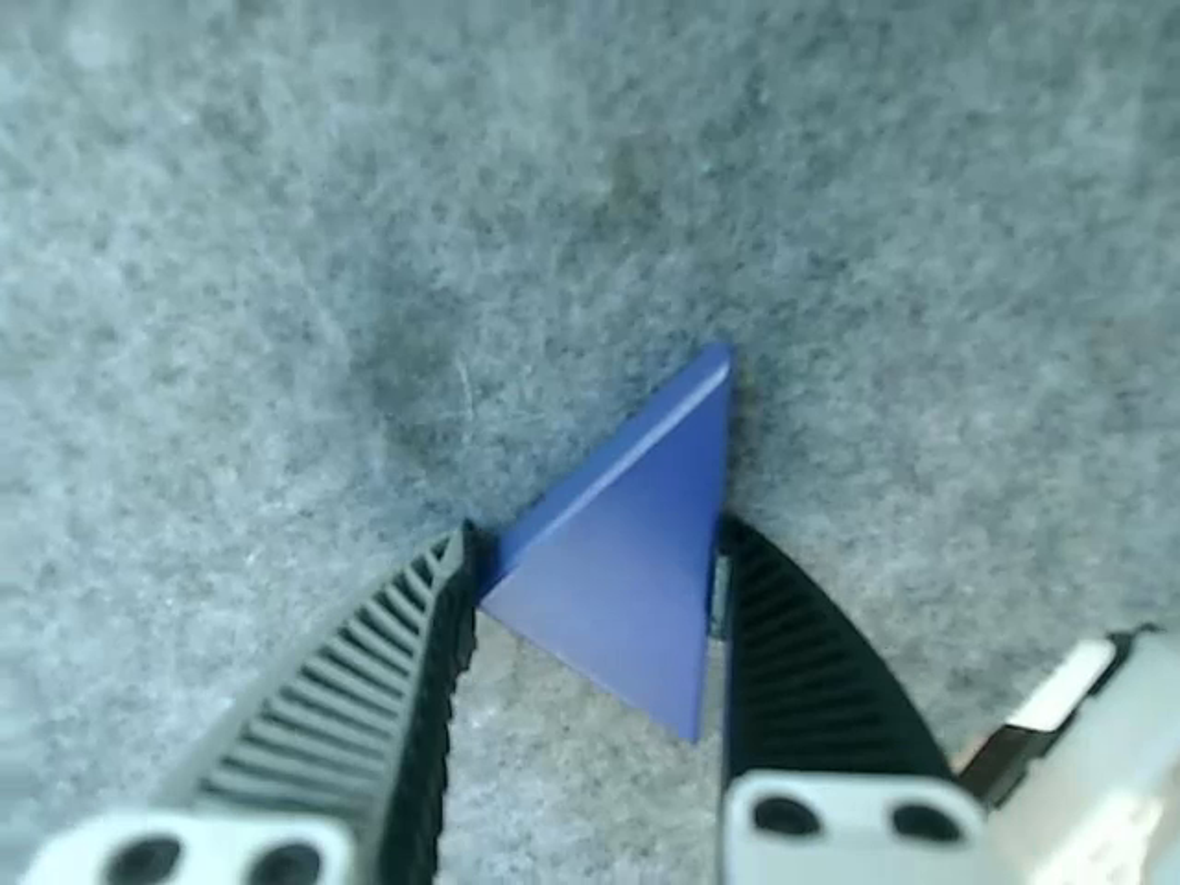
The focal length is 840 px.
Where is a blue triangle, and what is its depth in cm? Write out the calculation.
Location: (603, 570)
Endpoints: (516, 522), (714, 543)
Apparent span = √((714 - 516)² + (543 - 522)²) = 199 px
True span ≈ 2.5 cm
Depth = focal length × true span / apparent span = 840 × 2.5 / 199 = 10.6 cm
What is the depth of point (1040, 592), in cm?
12.7
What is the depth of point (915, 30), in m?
0.085
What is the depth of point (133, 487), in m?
0.099
